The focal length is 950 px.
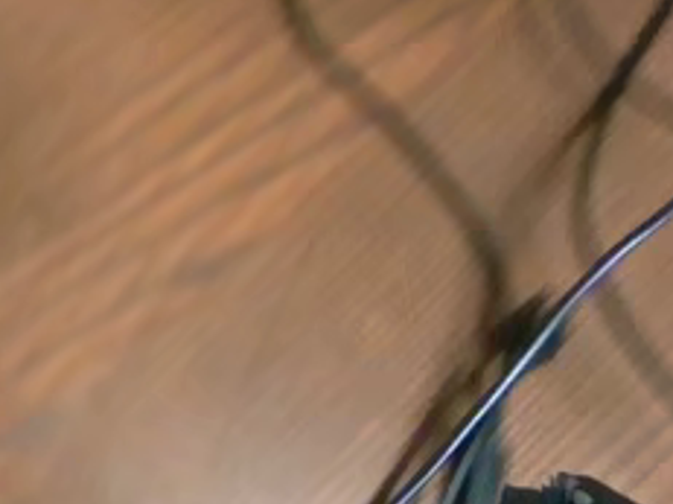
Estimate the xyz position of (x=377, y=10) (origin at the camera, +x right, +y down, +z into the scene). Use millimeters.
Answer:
(16, -101, 402)

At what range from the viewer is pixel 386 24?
0.402 metres

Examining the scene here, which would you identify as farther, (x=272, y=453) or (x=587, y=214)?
(x=587, y=214)

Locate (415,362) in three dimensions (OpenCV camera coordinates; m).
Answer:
(0.027, 0.041, 0.376)

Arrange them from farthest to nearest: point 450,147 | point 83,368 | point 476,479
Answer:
point 450,147 → point 476,479 → point 83,368

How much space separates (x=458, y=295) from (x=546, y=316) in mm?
35

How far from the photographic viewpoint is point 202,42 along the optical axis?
1.240ft

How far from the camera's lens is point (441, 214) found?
39.1 cm

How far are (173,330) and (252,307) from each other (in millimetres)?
31

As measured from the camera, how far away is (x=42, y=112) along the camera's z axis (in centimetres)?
35.4

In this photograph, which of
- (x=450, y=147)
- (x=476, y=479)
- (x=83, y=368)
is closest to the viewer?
(x=83, y=368)

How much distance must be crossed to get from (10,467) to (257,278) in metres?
0.115

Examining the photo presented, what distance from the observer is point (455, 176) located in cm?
39.7

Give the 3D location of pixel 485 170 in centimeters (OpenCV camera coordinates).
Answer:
(5.7, -3.3, 40.0)

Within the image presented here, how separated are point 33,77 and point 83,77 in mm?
20

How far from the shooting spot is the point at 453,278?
0.387m

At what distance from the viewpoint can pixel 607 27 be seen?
43.0cm

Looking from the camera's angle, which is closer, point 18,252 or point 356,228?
point 18,252

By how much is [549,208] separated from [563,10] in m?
0.089

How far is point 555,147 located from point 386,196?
7.6 cm

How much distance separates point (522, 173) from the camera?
40.5 centimetres

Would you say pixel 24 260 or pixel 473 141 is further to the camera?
pixel 473 141

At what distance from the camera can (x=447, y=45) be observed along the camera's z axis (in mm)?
408
